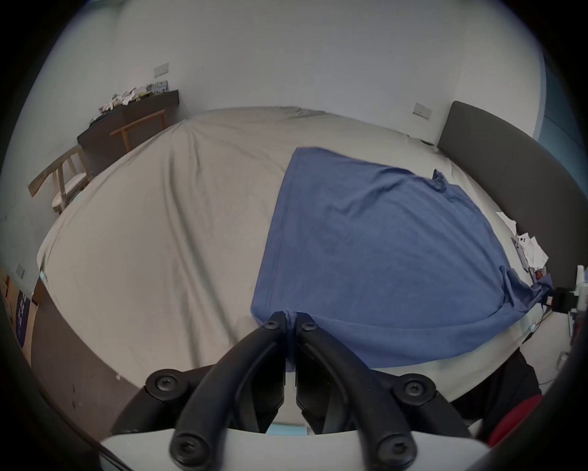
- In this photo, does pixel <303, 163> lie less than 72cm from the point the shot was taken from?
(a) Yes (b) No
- a
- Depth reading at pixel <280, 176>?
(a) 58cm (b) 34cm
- b
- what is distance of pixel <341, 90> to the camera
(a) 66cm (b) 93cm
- b
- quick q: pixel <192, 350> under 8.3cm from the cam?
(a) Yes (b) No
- b
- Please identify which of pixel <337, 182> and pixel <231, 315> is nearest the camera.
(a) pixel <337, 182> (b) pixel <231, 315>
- b
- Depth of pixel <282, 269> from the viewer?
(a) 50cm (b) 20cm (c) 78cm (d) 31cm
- b
